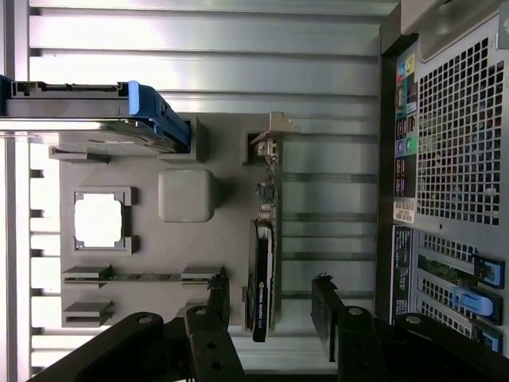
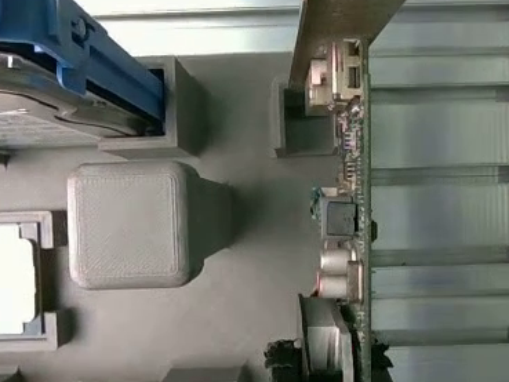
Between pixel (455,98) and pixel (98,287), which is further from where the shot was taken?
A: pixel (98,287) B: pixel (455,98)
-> B
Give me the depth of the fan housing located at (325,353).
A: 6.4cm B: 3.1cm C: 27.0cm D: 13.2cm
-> D
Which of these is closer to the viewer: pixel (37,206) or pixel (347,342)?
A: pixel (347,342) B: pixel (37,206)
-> A
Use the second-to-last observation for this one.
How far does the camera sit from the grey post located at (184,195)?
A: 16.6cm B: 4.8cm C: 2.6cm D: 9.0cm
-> A
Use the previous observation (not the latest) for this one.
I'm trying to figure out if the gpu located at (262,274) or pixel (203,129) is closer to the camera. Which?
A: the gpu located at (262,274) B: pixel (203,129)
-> A
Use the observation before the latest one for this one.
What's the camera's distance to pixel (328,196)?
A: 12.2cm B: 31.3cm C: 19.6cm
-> B
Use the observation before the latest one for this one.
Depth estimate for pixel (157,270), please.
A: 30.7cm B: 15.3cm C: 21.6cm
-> A
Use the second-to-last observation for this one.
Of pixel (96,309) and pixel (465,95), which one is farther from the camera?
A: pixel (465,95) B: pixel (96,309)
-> B
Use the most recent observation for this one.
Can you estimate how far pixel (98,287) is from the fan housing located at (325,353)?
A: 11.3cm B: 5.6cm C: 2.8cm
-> B
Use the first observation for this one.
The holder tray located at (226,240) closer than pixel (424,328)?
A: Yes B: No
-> B
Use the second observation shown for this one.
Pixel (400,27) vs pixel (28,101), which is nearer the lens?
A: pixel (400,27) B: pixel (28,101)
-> B
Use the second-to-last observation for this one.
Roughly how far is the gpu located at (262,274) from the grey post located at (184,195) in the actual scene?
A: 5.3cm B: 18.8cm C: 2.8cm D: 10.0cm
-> D
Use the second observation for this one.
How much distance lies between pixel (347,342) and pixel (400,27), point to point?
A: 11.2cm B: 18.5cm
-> B
